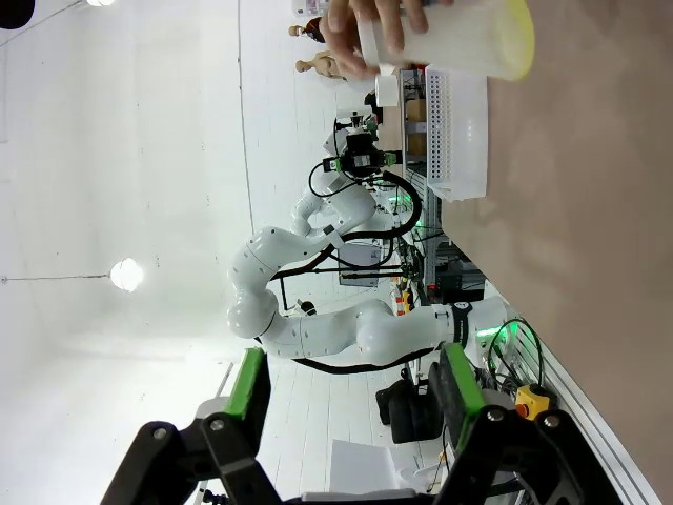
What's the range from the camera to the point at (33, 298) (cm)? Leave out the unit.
340
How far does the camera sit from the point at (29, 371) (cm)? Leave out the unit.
307
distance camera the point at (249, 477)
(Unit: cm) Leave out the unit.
8
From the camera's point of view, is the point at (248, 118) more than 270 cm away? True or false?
True.
